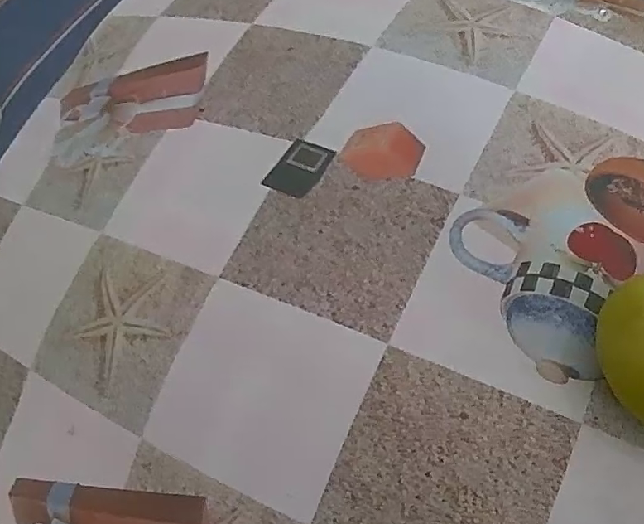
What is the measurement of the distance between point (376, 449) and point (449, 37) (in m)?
0.181

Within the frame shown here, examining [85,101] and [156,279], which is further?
[85,101]

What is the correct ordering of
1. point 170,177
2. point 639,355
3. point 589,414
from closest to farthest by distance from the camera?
point 639,355, point 589,414, point 170,177

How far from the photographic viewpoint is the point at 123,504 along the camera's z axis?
151 millimetres

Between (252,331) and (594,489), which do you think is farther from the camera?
(252,331)

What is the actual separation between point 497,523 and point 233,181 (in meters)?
0.155

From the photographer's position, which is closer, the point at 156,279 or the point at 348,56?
the point at 156,279

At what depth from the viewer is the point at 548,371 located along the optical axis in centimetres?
14.4

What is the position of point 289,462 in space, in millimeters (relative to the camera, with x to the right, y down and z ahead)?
(-12, 59, 147)

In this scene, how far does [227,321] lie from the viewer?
0.566 ft

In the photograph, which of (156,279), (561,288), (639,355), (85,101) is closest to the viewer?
(639,355)

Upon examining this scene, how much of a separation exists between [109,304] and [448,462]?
13.8 centimetres

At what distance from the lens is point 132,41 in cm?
26.1

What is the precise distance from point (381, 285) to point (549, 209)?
0.067 metres

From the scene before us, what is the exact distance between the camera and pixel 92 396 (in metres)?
0.171

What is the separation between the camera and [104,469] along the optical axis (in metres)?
0.158

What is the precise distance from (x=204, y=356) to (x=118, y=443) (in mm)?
43

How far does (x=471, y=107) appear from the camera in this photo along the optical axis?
0.196 metres

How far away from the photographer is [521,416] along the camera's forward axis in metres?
0.139

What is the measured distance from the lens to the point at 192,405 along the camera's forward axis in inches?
6.35

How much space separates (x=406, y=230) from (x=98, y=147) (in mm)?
157

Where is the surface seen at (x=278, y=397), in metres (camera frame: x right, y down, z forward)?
(-0.014, 0.042, 0.157)

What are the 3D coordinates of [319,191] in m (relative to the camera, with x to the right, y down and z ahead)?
(-0.002, -0.026, 0.189)
